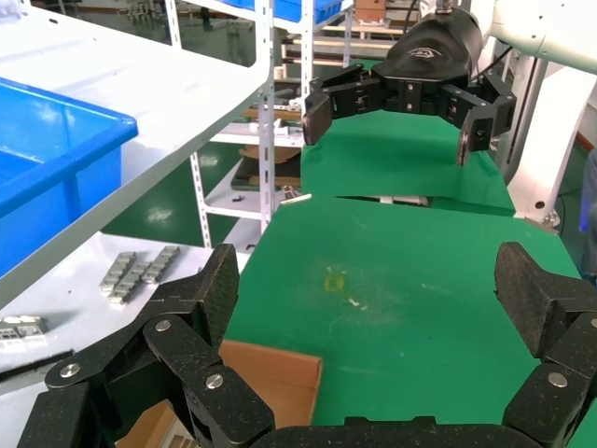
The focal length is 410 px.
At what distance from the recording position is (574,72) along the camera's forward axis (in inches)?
60.12

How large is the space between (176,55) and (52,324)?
540 mm

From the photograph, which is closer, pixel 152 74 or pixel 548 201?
pixel 152 74

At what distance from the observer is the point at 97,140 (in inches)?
13.55

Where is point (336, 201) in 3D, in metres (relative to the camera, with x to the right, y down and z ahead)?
(0.089, -0.052, 0.934)

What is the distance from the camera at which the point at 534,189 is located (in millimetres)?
1809

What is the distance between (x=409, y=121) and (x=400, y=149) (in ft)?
0.521

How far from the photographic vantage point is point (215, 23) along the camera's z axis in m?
4.790

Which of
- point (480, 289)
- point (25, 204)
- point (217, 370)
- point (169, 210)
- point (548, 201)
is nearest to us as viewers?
point (217, 370)

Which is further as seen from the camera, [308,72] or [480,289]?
[308,72]

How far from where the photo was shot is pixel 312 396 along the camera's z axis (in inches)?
20.04

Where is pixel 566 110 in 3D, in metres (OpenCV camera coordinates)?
(1.130, -0.479, 1.605)

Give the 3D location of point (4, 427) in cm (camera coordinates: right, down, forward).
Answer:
(-40.7, 28.3, 60.0)

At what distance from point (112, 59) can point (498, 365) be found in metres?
0.784

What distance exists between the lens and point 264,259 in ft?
2.476

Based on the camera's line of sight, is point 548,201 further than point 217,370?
Yes

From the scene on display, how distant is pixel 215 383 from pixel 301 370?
0.450 metres

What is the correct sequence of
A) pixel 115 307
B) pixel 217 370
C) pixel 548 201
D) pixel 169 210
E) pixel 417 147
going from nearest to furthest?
pixel 217 370 → pixel 115 307 → pixel 417 147 → pixel 548 201 → pixel 169 210

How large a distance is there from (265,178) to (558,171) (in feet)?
5.041

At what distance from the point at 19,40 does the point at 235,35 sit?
4.136 metres

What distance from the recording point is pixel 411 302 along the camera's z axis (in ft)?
2.150

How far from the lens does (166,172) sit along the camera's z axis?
457 millimetres

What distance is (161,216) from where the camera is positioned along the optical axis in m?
2.266
